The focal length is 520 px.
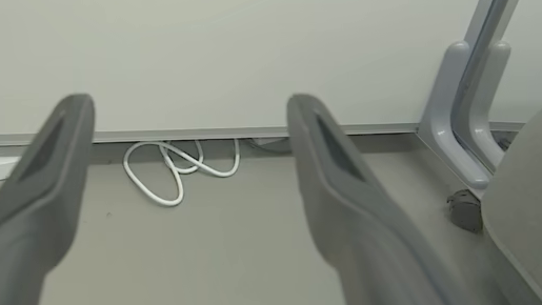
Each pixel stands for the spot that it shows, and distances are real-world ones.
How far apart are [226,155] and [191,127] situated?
0.111m

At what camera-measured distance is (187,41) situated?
721 millimetres

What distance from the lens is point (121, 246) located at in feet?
2.348

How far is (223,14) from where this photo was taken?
2.323 ft

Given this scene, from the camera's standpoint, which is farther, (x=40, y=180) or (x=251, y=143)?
(x=251, y=143)

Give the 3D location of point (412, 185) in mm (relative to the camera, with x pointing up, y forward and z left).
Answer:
(-53, 938, -240)

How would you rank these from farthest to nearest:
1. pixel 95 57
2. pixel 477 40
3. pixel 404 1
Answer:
pixel 477 40 → pixel 404 1 → pixel 95 57

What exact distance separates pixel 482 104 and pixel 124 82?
24.48 inches

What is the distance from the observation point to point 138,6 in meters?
0.666

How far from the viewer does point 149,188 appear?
0.813m

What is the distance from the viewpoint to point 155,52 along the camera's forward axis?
28.22 inches

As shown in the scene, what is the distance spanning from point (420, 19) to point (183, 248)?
1.632 feet

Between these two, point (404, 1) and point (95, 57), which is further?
point (404, 1)

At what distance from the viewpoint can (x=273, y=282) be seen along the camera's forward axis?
0.723m

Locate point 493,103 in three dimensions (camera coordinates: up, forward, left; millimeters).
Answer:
(92, 975, -399)

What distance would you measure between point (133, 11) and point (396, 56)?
42.7cm

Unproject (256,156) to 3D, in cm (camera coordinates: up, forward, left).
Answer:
(-0.5, 92.5, 2.6)

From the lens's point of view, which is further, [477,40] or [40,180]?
[477,40]

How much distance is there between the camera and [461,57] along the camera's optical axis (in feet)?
2.870

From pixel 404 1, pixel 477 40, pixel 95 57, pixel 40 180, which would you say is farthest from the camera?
pixel 477 40

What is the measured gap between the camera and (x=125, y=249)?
714 mm

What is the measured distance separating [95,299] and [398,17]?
58.8 cm

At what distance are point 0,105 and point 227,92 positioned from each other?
0.338m
